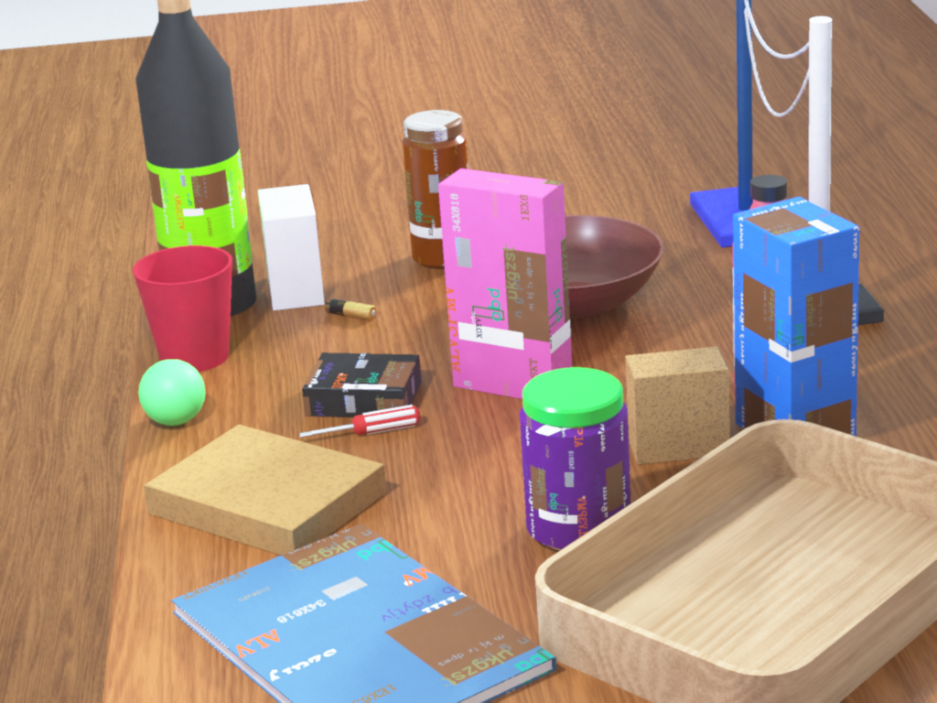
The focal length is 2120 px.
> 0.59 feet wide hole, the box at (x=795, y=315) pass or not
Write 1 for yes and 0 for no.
1
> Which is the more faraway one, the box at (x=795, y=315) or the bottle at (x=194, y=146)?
the bottle
